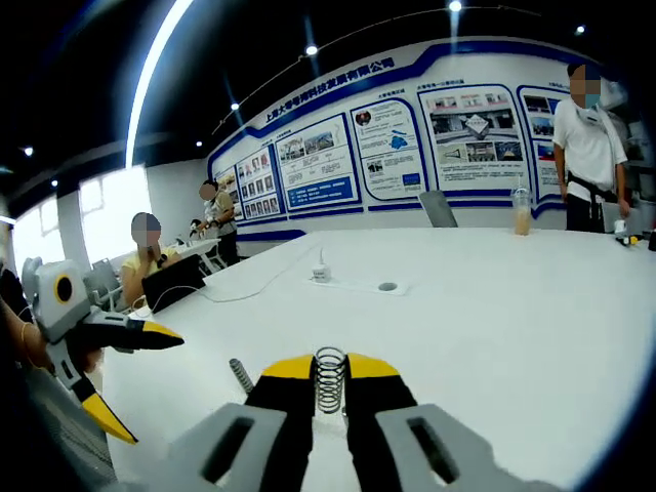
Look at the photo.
Along the camera's viewing axis, the spot at [211, 394] is twenty-one centimetres out.
The difference in camera distance, the spot at [183, 189] minus the spot at [439, 199], is two hundred sixty-four centimetres.
Measured point to point, the spot at [492, 287] and the spot at [211, 394] are fifty-two centimetres apart.
Of the spot at [343, 178] and the spot at [186, 181], the more remote from the camera is the spot at [186, 181].
The distance separating the spot at [343, 178] and the spot at [183, 189] is roughly three hundred seventy-four centimetres.
The distance of the spot at [439, 199] from the spot at [186, 181] is about four hundred eighty-nine centimetres.
From the look of it, the spot at [492, 287] is thirty-four centimetres from the camera.
